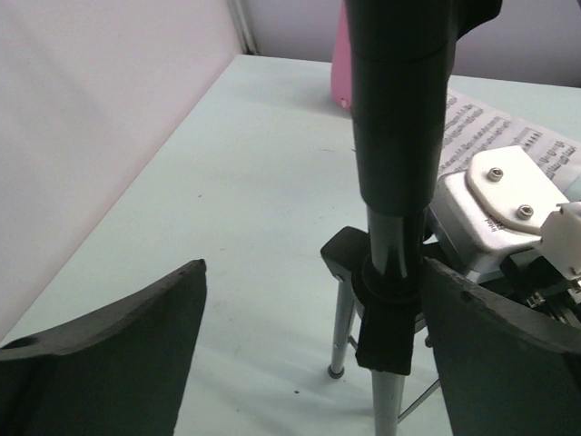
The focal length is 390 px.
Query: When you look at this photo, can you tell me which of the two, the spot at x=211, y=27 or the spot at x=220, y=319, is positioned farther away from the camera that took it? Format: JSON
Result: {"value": "spot at x=211, y=27"}
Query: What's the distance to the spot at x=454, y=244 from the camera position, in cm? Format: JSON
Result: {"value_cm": 14.9}
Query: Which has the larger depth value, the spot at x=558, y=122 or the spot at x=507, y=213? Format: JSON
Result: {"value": "spot at x=558, y=122"}
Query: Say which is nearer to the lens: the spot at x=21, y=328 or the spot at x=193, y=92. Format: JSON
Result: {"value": "spot at x=21, y=328"}
